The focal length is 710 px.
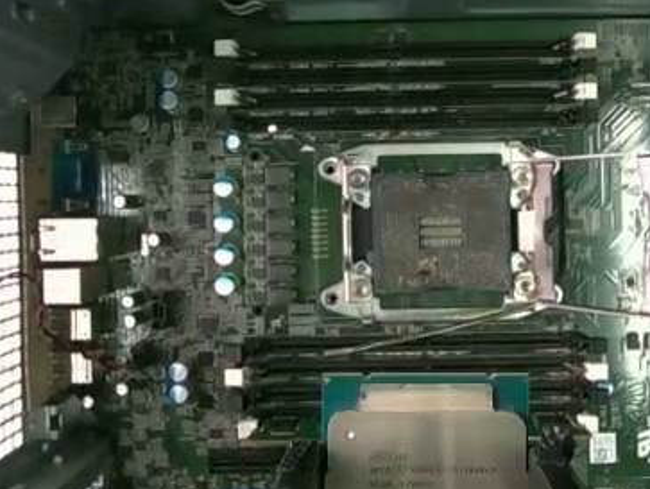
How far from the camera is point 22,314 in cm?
28.4

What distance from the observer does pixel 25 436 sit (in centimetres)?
28.7

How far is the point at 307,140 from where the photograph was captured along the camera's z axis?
30.6 centimetres

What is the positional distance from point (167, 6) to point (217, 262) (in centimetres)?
10.5

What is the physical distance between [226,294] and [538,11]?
0.586ft

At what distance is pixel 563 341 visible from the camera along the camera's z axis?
0.982 feet

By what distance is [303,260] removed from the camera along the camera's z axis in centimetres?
30.9

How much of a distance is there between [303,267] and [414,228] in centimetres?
5.1

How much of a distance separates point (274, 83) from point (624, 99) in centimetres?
15.1

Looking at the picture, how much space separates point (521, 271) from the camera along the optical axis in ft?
0.978

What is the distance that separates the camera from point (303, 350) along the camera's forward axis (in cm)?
30.9

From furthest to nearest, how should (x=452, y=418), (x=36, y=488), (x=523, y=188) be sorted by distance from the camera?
(x=523, y=188)
(x=36, y=488)
(x=452, y=418)

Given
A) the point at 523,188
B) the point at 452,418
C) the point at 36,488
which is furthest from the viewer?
the point at 523,188

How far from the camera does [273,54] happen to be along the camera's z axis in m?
0.303

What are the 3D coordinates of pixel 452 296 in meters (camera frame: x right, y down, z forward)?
(0.055, 0.022, 0.304)

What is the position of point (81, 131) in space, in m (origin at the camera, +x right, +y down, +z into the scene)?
(-0.105, -0.049, 0.313)

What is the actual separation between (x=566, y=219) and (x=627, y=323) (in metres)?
0.052

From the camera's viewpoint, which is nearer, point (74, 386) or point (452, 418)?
point (452, 418)

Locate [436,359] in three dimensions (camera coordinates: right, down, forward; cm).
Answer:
(4.8, 4.9, 30.5)

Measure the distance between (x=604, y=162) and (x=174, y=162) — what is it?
18.6 centimetres

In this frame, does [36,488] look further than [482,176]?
No

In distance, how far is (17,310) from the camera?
0.280 m
